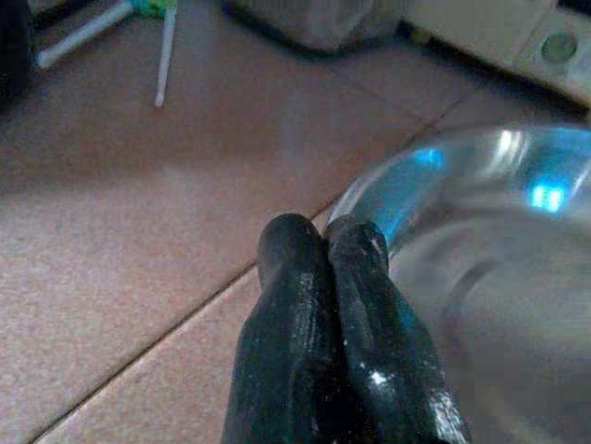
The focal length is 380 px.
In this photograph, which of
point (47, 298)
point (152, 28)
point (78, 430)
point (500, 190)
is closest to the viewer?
point (78, 430)

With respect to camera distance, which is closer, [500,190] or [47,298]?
[47,298]

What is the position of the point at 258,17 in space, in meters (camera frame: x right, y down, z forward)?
(-0.025, -0.140, 0.256)

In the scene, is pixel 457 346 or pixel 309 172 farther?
pixel 309 172

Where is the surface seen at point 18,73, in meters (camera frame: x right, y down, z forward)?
(-0.109, -0.059, 0.148)

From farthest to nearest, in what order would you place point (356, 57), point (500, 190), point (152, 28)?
1. point (356, 57)
2. point (152, 28)
3. point (500, 190)

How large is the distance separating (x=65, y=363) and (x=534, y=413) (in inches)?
5.65

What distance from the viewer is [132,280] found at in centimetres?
12.8

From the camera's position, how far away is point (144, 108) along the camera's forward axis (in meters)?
0.19

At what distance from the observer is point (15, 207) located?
139 mm

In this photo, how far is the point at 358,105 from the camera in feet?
0.76

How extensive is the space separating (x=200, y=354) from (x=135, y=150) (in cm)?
10.0

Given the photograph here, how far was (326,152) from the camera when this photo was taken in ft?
0.64

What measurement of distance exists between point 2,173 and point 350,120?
0.17 m

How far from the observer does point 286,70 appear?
0.24 meters

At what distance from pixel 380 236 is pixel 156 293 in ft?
0.26

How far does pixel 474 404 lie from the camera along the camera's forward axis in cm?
11.8

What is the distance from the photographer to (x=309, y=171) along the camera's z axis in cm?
18.2

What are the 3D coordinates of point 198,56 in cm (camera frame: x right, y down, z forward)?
(-6.0, -10.2, 23.1)

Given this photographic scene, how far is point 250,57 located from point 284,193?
0.402 feet

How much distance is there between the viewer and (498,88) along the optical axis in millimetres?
282

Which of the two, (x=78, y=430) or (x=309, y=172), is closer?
(x=78, y=430)

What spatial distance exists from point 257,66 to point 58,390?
7.94 inches
